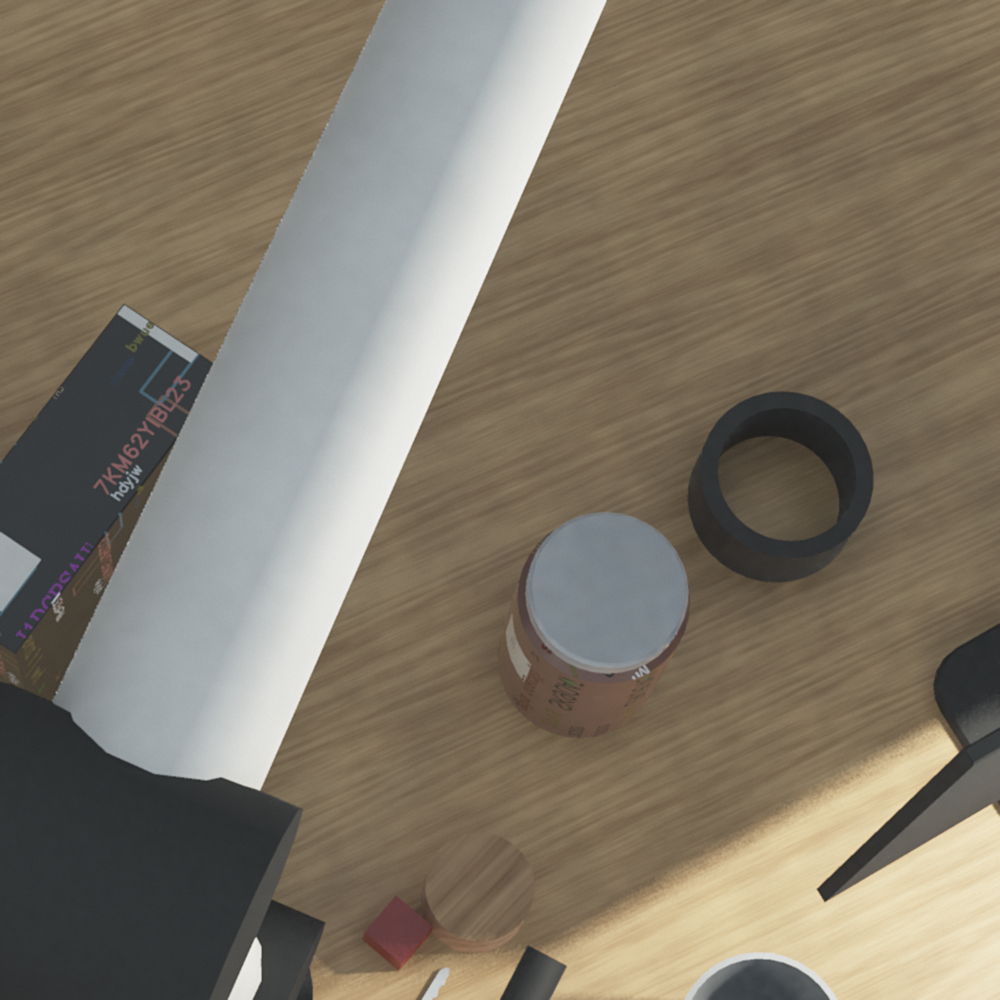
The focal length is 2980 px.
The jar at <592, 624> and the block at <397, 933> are 0.2 meters apart.
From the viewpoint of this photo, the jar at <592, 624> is 1.5 meters away.
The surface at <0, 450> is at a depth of 1.6 meters.
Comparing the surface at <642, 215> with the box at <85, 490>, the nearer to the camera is the box at <85, 490>.
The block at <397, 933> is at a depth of 1.5 meters.
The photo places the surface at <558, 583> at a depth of 1.5 meters.
